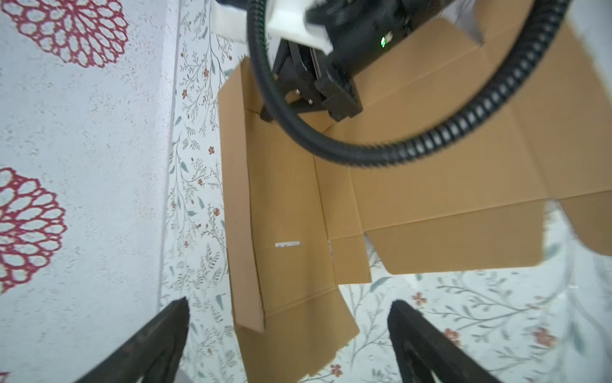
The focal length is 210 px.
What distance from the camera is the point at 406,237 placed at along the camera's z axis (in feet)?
0.75

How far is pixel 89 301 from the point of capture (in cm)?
44.9

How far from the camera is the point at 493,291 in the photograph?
230 millimetres

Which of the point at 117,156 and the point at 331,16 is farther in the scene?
the point at 117,156

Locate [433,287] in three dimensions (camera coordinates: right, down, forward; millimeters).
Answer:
(171, 110, 257)

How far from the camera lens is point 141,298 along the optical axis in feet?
1.77

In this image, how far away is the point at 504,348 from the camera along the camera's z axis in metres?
0.23

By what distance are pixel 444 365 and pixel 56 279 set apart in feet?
1.97

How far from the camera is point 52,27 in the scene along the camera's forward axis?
344 millimetres

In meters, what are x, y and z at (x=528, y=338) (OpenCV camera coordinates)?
(0.243, 0.141, 0.218)

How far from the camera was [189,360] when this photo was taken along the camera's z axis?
1.652ft

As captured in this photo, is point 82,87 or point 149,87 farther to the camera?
point 149,87

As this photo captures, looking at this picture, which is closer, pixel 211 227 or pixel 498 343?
pixel 498 343

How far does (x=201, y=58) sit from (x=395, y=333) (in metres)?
0.51

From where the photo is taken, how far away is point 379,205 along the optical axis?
0.24m

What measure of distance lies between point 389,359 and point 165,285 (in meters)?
0.51

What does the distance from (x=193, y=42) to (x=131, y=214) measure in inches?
14.82
